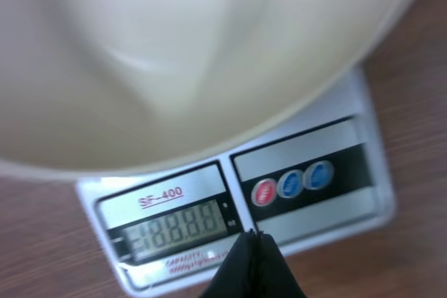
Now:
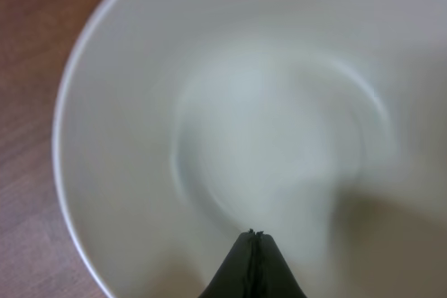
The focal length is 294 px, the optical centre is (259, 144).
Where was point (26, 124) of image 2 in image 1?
out of view
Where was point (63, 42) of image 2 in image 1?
out of view
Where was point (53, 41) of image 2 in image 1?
out of view
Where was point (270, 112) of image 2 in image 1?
out of view
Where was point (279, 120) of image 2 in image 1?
out of view
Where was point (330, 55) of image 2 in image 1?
out of view
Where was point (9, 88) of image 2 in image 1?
out of view
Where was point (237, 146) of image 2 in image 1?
out of view
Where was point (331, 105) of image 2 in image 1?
out of view
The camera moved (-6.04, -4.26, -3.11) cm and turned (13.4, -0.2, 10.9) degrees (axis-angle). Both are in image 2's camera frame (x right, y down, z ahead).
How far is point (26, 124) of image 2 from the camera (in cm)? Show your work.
Same point in image 1: out of view, so can't triangulate
Estimated depth ≈ 21.8 cm
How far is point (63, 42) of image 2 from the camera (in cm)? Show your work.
Same point in image 1: out of view, so can't triangulate
Estimated depth ≈ 23.0 cm
